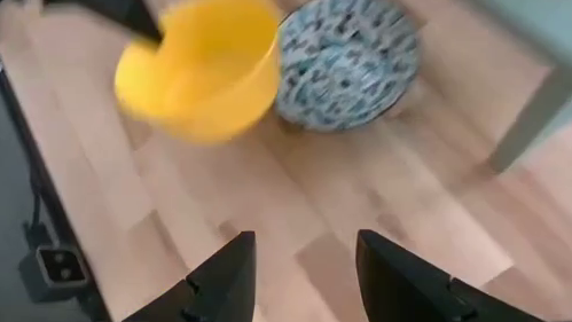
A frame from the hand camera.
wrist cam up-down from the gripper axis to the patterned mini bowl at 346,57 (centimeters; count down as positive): -4.3
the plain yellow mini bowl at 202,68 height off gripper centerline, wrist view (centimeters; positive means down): -3.7
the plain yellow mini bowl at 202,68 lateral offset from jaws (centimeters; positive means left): 6.9
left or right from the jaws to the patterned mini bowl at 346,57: right
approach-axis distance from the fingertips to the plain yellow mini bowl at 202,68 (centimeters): 21.4
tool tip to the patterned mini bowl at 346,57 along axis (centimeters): 25.1
